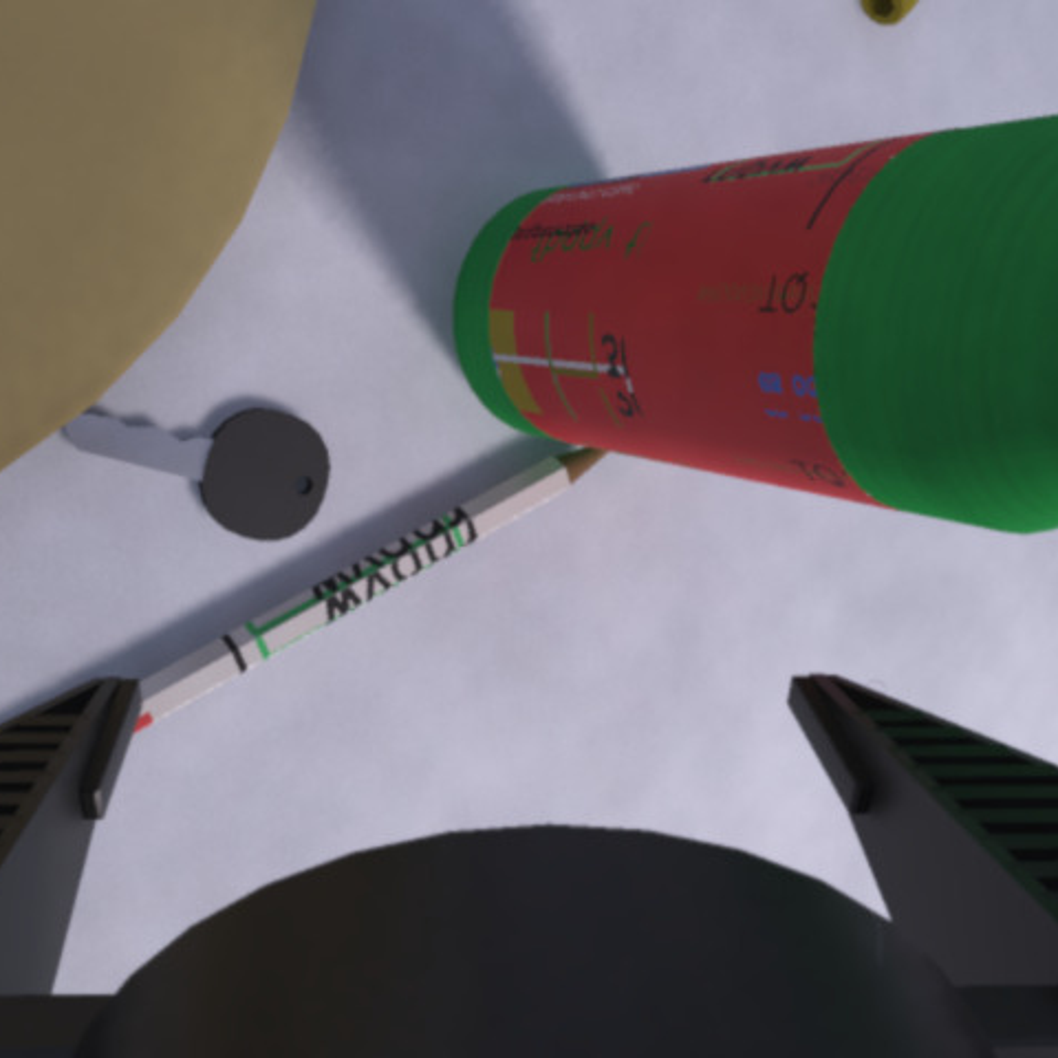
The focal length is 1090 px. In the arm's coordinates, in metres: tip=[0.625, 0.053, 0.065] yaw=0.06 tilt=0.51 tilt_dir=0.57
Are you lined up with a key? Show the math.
Key: pixel (228, 466)
Going straight down, the gripper lands at: (254, 556)
Gap right in the image ≈ -0.006 m
Gap up in the image ≈ 0.019 m
Image right, in the arm's axes = (cos(yaw), sin(yaw)) = (cos(0.06), sin(0.06)) = (0.998, 0.060)
Image up, in the arm's axes = (-sin(yaw), cos(yaw)) = (-0.060, 0.998)
Move = gap right × image right + gap up × image up = -0.006 × (0.998, 0.060) + 0.019 × (-0.060, 0.998) = (-0.007, 0.019) m
New position = tip + move = (0.625, 0.053) + (-0.007, 0.019) = (0.618, 0.072) m
Distance to move = √((-0.007)² + 0.019²) = 0.02025 m
Lined up (within 0.02 m)? 0.02025 ≥ 0.02, so no
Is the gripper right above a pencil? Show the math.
Pencil: pixel (358, 585)
Going straight down, the gripper lands at: (254, 556)
Gap right in the image ≈ 0.020 m
Gap up in the image ≈ -0.006 m
Image right, in the arm's axes = (cos(yaw), sin(yaw)) = (cos(0.06), sin(0.06)) = (0.998, 0.060)
Image up, in the arm's axes = (-sin(yaw), cos(yaw)) = (-0.060, 0.998)
Move = gap right × image right + gap up × image up = 0.020 × (0.998, 0.060) + (-0.006) × (-0.060, 0.998) = (0.020, -0.005) m
New position = tip + move = (0.625, 0.053) + (0.020, -0.005) = (0.645, 0.048) m
Distance to move = √(0.020² + (-0.005)²) = 0.021 m
Lined up (within 0.02 m)? 0.021 ≥ 0.02, so no
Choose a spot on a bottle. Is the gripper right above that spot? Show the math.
Bottle: pixel (825, 320)
Going straight down, the gripper lands at: (254, 556)
Gap right in the image ≈ 0.046 m
Gap up in the image ≈ 0.048 m
Image right, in the arm's axes = (cos(yaw), sin(yaw)) = (cos(0.06), sin(0.06)) = (0.998, 0.060)
Image up, in the arm's axes = (-sin(yaw), cos(yaw)) = (-0.060, 0.998)
Move = gap right × image right + gap up × image up = 0.046 × (0.998, 0.060) + 0.048 × (-0.060, 0.998) = (0.043, 0.051) m
New position = tip + move = (0.625, 0.053) + (0.043, 0.051) = (0.668, 0.104) m
Distance to move = √(0.043² + 0.051²) = 0.067 m
Lined up (within 0.02 m)? 0.067 ≥ 0.02, so no
